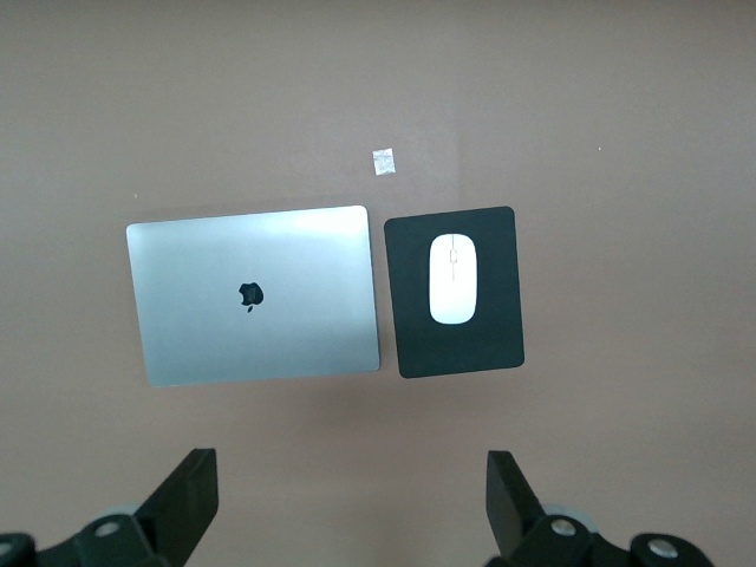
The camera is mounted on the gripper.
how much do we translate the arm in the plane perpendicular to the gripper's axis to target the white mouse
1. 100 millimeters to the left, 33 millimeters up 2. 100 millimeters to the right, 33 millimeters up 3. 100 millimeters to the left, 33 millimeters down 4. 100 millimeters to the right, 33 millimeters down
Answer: 2
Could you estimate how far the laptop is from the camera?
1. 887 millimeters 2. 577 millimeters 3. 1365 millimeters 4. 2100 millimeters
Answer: 2
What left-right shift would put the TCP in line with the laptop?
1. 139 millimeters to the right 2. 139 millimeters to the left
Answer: 2
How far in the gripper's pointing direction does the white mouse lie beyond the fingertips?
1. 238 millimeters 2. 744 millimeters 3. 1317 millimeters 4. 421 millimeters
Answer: 4
